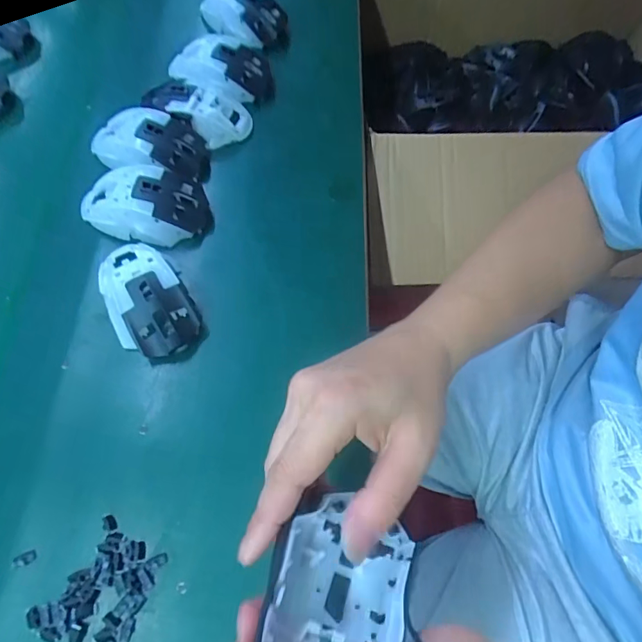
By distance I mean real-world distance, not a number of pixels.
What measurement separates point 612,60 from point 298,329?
0.73m

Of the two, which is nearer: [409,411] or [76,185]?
[409,411]

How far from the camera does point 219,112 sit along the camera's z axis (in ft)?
1.57

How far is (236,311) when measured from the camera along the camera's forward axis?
0.41 meters

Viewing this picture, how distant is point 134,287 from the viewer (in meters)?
0.37

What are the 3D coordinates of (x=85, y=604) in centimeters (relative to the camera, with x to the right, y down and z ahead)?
(-15.6, 18.7, 29.7)

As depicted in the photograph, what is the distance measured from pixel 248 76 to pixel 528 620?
23.71 inches

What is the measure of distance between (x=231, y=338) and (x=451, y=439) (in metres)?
0.23

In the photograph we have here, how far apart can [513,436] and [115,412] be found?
361mm

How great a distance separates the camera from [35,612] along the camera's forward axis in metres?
0.30

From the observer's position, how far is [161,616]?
0.30 metres

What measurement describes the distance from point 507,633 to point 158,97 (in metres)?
0.60

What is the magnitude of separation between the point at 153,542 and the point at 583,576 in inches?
13.22

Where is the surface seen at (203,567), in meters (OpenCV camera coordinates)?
(-0.082, 0.171, 0.313)

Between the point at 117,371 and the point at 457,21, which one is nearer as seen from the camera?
the point at 117,371

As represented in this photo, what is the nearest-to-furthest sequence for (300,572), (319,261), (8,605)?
(300,572) < (8,605) < (319,261)

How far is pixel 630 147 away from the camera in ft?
0.99

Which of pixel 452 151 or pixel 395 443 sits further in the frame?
pixel 452 151

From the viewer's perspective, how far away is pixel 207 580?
31.0 cm

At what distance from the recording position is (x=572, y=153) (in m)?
0.54

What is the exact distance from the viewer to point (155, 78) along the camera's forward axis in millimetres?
592

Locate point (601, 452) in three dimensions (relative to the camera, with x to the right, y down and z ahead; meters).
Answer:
(0.204, 0.095, 0.327)

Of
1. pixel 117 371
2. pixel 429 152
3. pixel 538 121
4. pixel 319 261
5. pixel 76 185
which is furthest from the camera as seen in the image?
pixel 538 121
